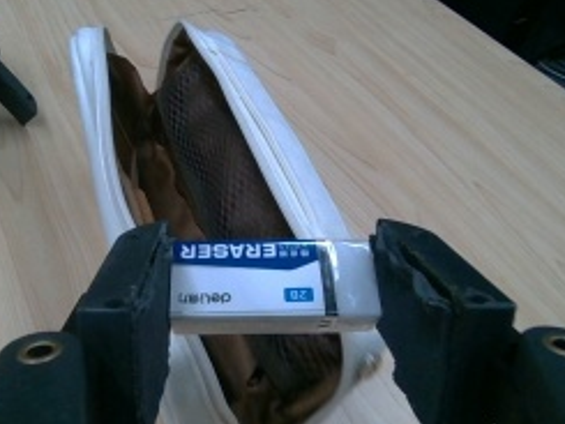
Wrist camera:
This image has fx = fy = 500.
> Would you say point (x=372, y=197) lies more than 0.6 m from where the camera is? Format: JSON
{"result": false}
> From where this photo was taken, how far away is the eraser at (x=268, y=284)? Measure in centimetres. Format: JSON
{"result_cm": 8.9}
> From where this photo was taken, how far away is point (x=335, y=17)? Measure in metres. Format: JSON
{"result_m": 0.511}
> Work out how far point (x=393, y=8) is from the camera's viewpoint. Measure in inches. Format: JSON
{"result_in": 21.5}
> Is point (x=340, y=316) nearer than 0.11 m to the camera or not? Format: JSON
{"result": true}
